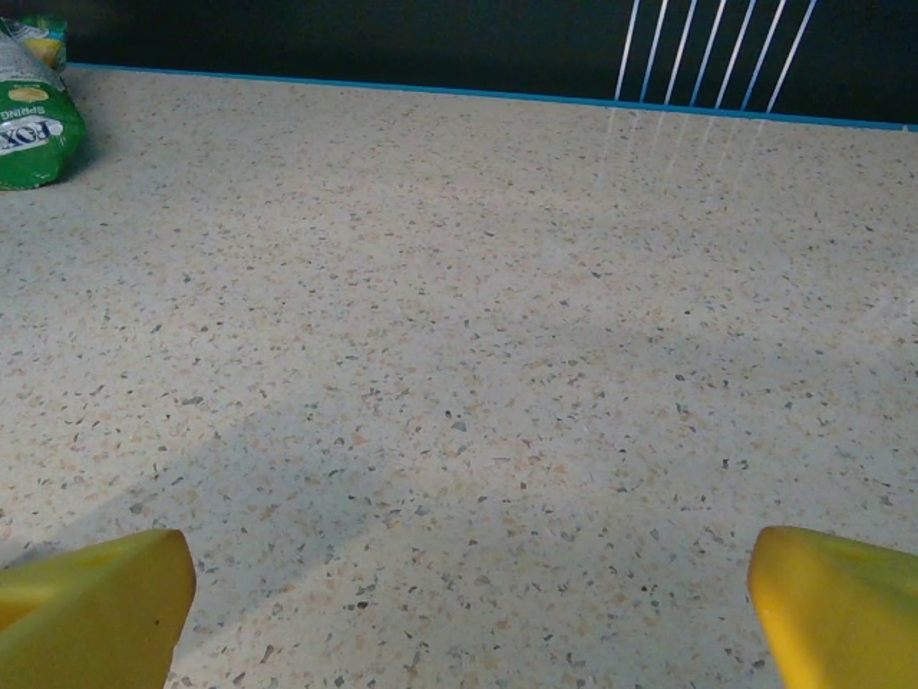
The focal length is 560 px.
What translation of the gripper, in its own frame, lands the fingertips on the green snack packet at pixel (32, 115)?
Left by 240 mm, up by 53 mm, forward by 264 mm
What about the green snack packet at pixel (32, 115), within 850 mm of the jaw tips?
Yes
